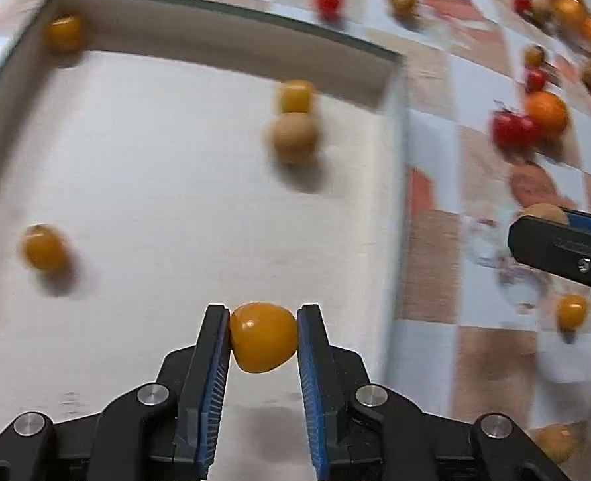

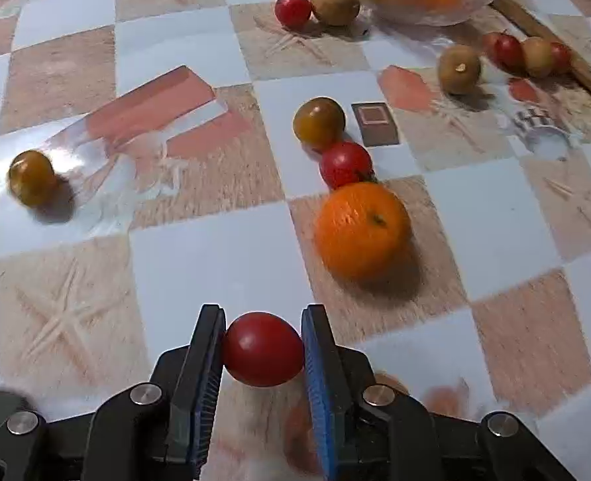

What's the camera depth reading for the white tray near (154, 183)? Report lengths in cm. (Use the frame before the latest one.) 18.8
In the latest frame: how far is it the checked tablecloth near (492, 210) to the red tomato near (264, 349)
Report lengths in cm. 13.6
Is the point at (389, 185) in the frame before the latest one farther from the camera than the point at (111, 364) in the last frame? yes
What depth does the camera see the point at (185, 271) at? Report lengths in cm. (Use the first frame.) 18.0
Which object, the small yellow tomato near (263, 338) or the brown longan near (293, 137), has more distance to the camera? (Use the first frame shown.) brown longan
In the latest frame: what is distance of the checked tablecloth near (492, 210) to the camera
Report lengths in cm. 18.4
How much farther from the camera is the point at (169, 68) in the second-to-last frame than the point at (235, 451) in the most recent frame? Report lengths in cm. 7.4
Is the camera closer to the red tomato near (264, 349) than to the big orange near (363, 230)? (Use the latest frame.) yes
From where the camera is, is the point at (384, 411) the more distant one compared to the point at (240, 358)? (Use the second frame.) no
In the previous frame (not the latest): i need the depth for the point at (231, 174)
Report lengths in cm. 19.9
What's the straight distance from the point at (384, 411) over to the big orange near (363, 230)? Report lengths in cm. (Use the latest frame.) 7.4
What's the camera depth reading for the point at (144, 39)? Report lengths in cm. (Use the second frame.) 19.0
